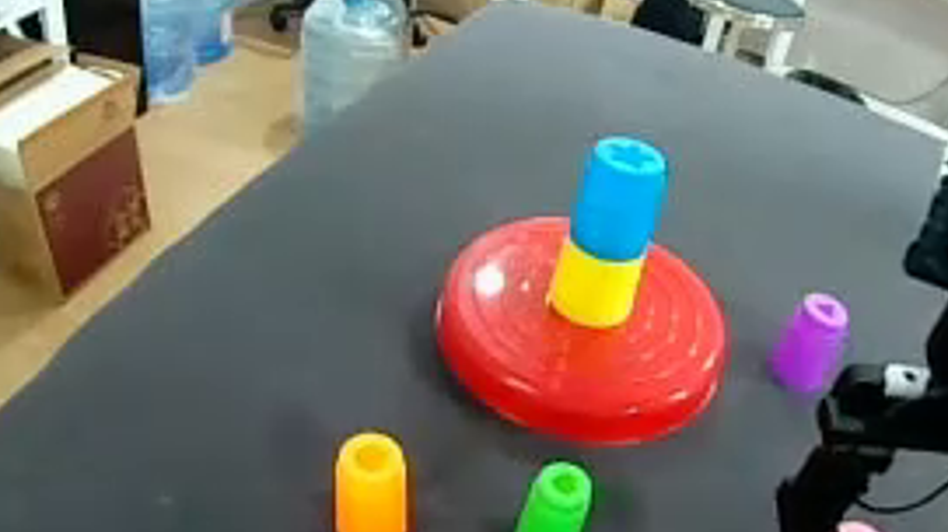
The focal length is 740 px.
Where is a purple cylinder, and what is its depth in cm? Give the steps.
Location: (809, 351)
Edges: (791, 385), (837, 303)
Span in pixels = sqrt((837 - 791)^2 + (385 - 303)^2) = 94 px
True span: about 5.9 cm
Distance from the camera = focal length * true span / span in pixels = 740 * 5.9 / 94 = 46.4 cm
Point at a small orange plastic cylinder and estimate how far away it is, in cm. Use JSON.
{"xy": [369, 474], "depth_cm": 28.5}
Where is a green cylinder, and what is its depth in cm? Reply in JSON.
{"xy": [554, 516], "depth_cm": 29.7}
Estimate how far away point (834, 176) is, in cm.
69.7
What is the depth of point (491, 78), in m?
0.724
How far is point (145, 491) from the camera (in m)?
0.311
